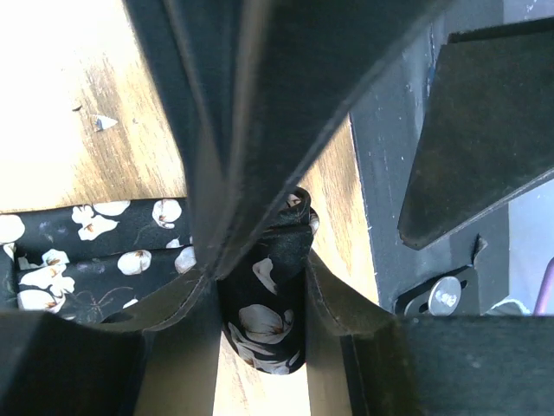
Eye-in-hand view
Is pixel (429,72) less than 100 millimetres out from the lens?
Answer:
No.
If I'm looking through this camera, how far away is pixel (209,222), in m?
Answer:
Roughly 0.072 metres.
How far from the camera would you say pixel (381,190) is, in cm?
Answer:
Roughly 19.5 centimetres.
